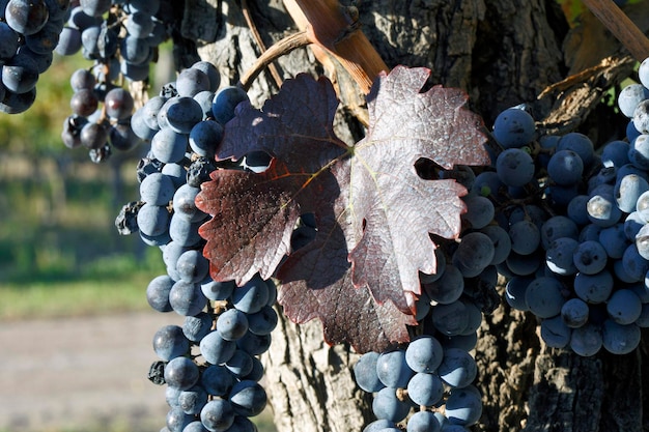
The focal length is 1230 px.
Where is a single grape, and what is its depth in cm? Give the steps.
Position in the image: (544, 296)
Opposite edges: (542, 277), (547, 317)
Size in pixels = √((547 − 542)² + (317 − 277)²) = 40 px
Physical size ≈ 1.3 cm
Depth = focal length × physical size ÷ size in pixels = 1230 × 1.3 ÷ 40 = 40.0 cm
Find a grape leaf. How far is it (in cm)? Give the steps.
Position in the image: (343, 201)
Opposite edges: (237, 282), (461, 91)
Size in pixels = √((461 − 237)² + (282 − 91)²) = 294 px
Physical size ≈ 9.3 cm
Depth = focal length × physical size ÷ size in pixels = 1230 × 9.3 ÷ 294 = 38.9 cm
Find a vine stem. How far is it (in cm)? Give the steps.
Position in the image: (274, 55)
Opposite edges: (240, 82), (306, 32)
Size in pixels = √((306 − 240)² + (82 − 32)²) = 83 px
Physical size ≈ 2.8 cm
Depth = focal length × physical size ÷ size in pixels = 1230 × 2.8 ÷ 83 = 41.5 cm
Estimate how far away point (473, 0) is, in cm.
48.2
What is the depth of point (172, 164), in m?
0.41
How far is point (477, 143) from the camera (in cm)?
37.7
